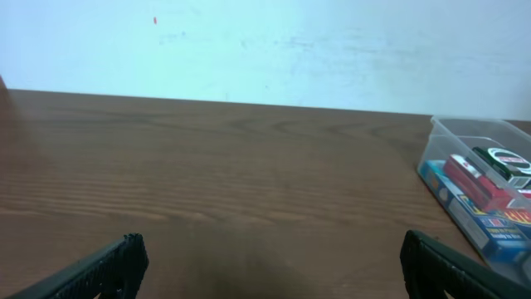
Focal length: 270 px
Distance from the end of the fingers to the container at (484,198), please.
The container at (484,198) sits 363 millimetres from the gripper's fingertips.

